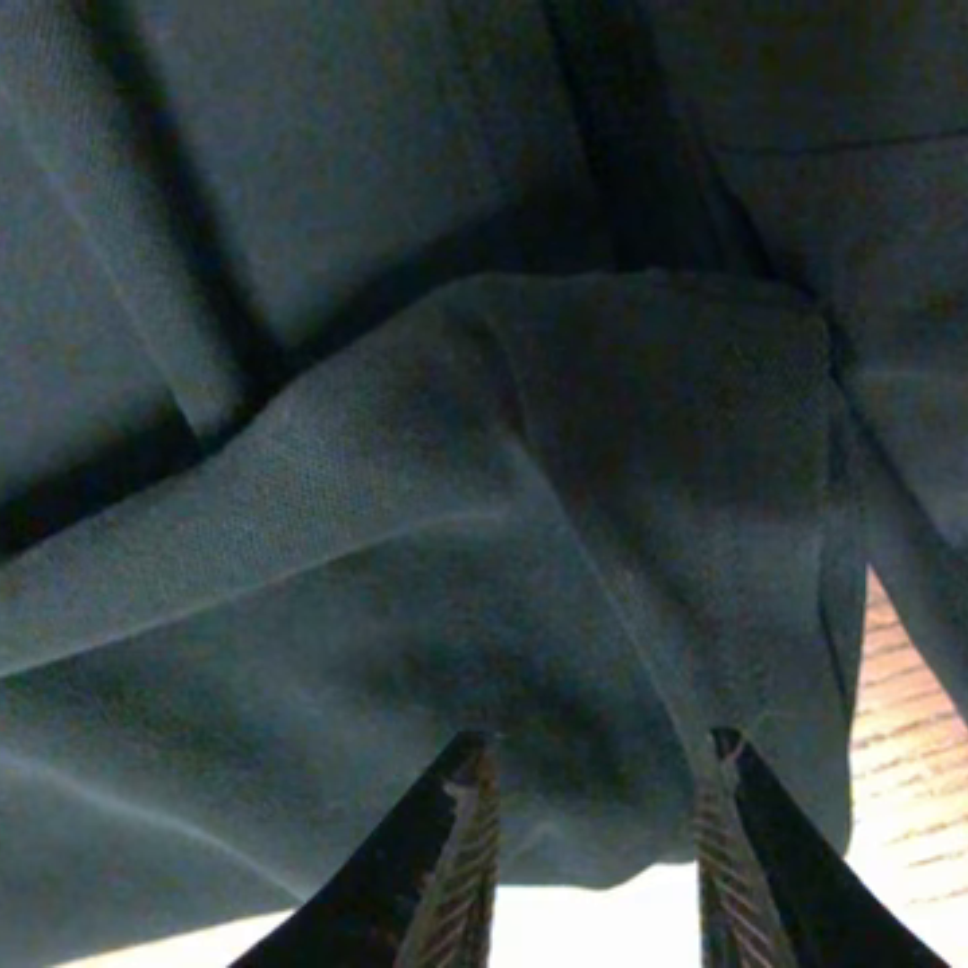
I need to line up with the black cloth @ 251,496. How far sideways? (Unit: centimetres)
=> 5.2 cm left
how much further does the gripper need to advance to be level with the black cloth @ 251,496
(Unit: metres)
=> ~0.044 m
